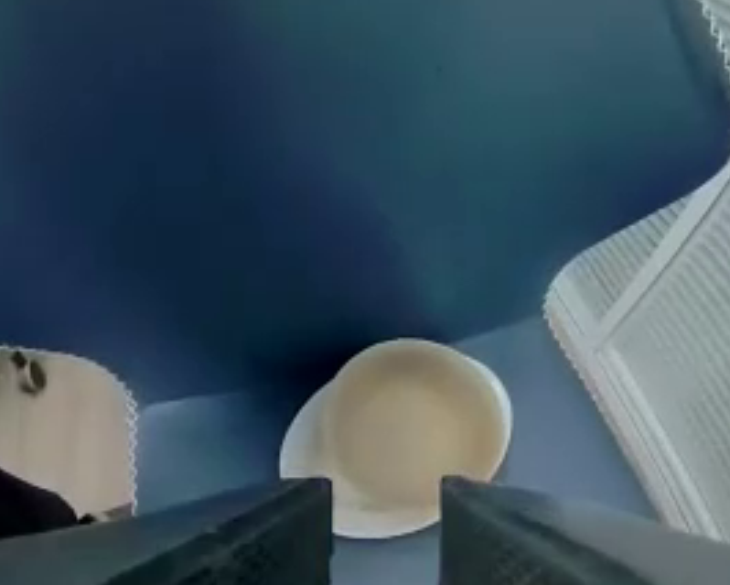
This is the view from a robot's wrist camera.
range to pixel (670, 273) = 630 mm
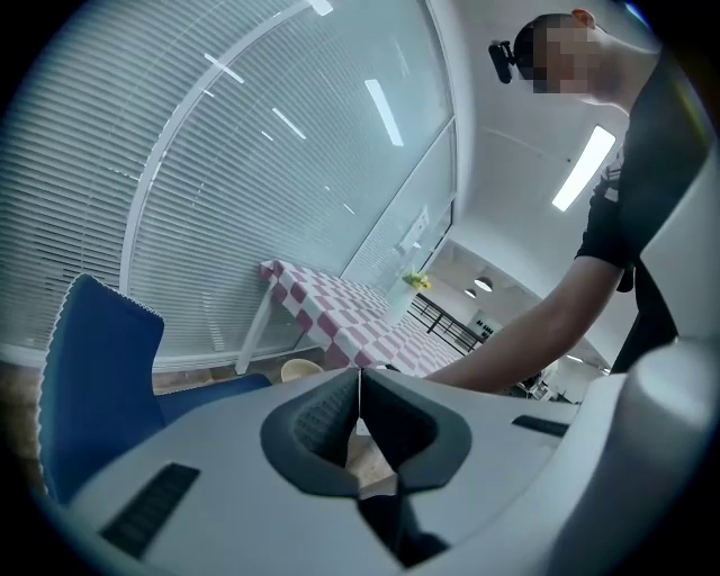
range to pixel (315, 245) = 905 mm
